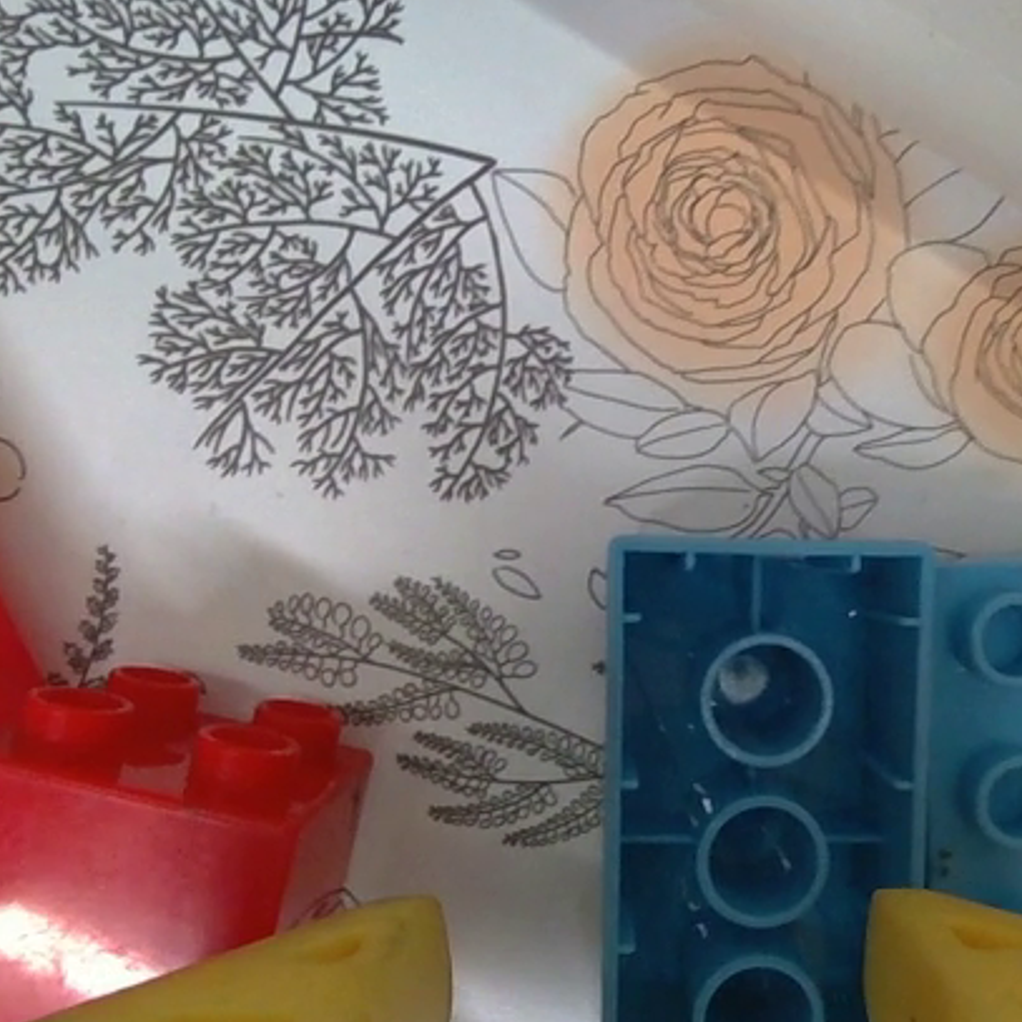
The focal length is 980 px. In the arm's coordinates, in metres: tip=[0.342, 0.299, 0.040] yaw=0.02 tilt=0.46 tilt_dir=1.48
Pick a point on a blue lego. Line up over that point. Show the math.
Blue lego: pixel (844, 719)
Going straight down, the gripper lands at: (654, 911)
Error right in the image ~ 0.020 m
Error up in the image ~ 0.020 m
Image right, in the arm's axes = (cos(yaw), sin(yaw)) = (cos(0.02), sin(0.02)) = (1.000, 0.020)
Image up, in the arm's axes = (-sin(yaw), cos(yaw)) = (-0.020, 1.000)
Move = error right * image right + error up * image up = 0.020 * (1.000, 0.020) + 0.020 * (-0.020, 1.000) = (0.020, 0.020) m
New position = tip + move = (0.342, 0.299) + (0.020, 0.020) = (0.362, 0.319) m
Distance to move = sqrt(0.020**2 + 0.020**2) = 0.028 m
Lined up before moving (within 0.02 m)? 0.028 >= 0.02, so no
